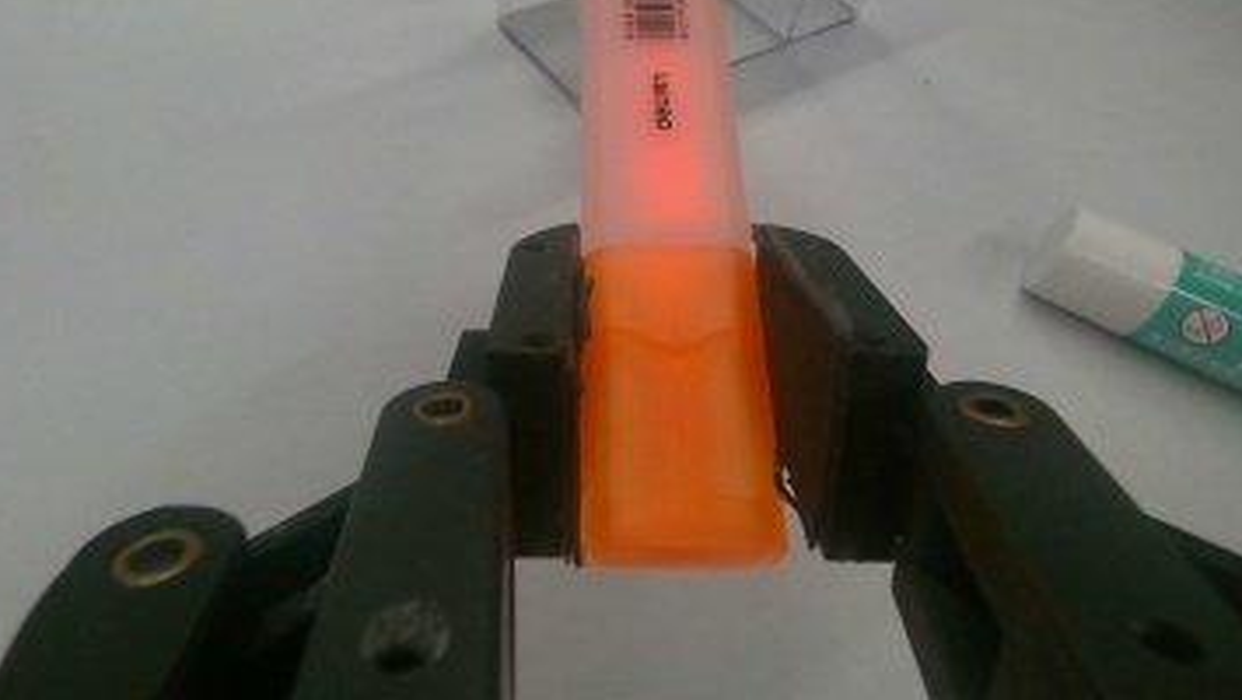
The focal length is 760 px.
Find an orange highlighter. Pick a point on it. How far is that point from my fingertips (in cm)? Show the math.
Where the fingertips would meet: at (655, 330), depth ≈ 11.4 cm
Orange highlighter: at (680, 502), depth ≈ 8.4 cm
Ahead = object depth − fingertip depth = 8.4 − 11.4 = -3.0 cm
Right of the fingertips ≈ 0.0 cm
Down from the fingertips ≈ 1.7 cm
Distance = √(ahead² + right² + down²) = √((-3.0)² + 0.0² + 1.7²) = 3.4 cm
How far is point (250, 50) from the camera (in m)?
0.235
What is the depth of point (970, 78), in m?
0.269
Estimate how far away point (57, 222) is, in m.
0.186
